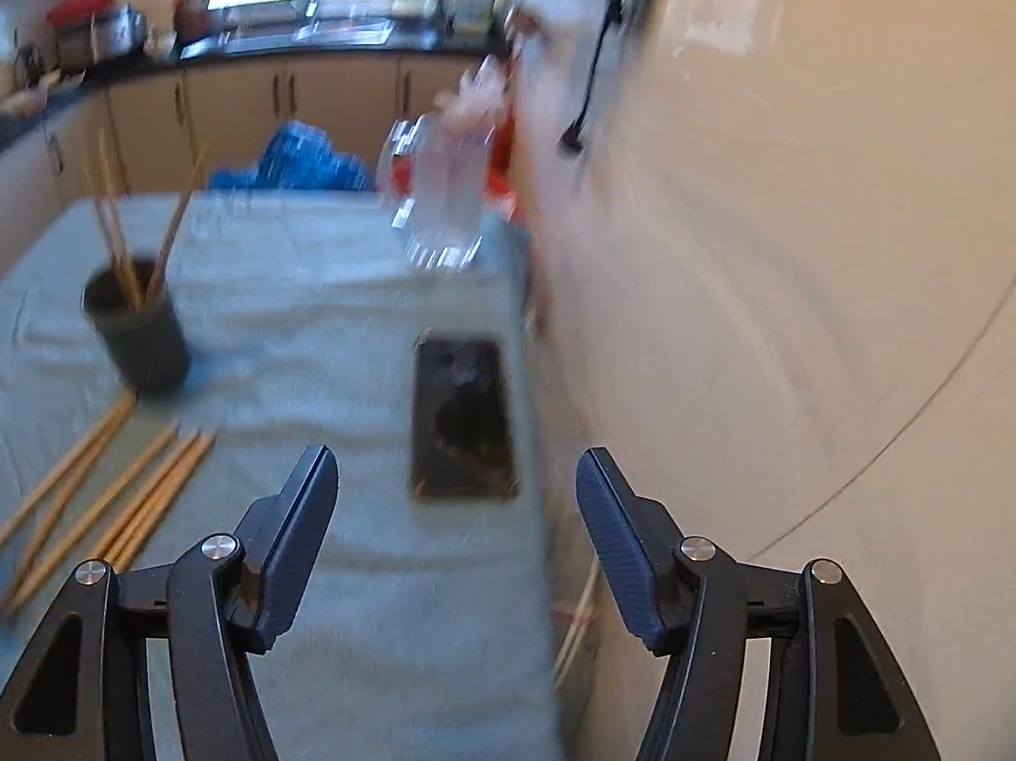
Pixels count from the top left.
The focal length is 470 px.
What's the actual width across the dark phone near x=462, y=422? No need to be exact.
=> approximately 8 cm
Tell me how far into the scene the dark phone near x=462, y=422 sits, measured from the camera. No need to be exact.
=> approximately 36 cm
